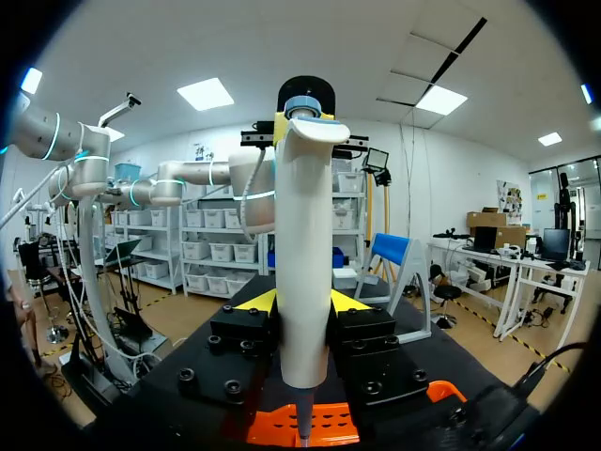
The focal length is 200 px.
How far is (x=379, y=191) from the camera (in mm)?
2659

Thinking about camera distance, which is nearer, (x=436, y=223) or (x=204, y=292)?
(x=204, y=292)

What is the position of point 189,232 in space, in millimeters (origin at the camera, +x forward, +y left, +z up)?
(2722, 1802, -195)

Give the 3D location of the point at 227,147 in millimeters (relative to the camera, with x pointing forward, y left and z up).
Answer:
(2814, 1210, 1134)

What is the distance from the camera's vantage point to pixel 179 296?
7.295 feet

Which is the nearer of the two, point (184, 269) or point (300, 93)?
point (300, 93)

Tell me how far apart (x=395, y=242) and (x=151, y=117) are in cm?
353.2

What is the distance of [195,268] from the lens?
2.56 metres

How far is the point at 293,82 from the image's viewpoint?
0.605 ft

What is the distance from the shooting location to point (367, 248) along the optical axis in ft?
6.83

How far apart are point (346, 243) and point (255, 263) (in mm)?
1244

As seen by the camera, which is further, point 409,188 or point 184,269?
point 409,188

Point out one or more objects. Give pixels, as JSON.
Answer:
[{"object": "basket", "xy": [333, 429]}, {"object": "pipette", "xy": [302, 236]}]

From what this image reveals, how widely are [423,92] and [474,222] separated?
7.068 feet

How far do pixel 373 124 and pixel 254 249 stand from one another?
8.313 feet

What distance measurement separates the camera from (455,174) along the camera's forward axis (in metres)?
2.66

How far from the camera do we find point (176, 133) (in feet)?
9.30

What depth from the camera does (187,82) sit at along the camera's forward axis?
158.1 cm
